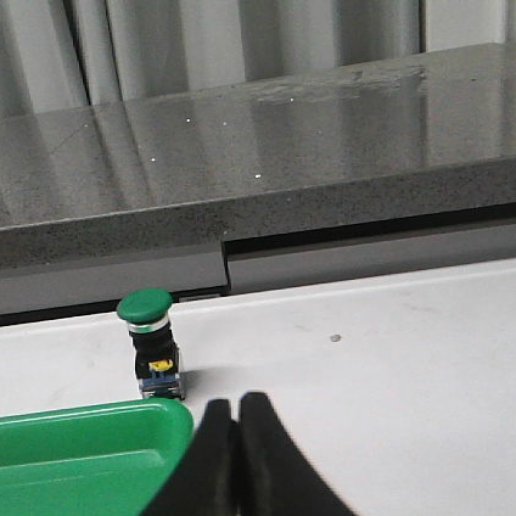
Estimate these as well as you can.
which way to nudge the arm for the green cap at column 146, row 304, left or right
Left.

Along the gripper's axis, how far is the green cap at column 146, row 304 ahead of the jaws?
10.9 in.

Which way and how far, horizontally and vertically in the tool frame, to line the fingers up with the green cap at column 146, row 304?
Left by 2.5 in, then down by 3.5 in.

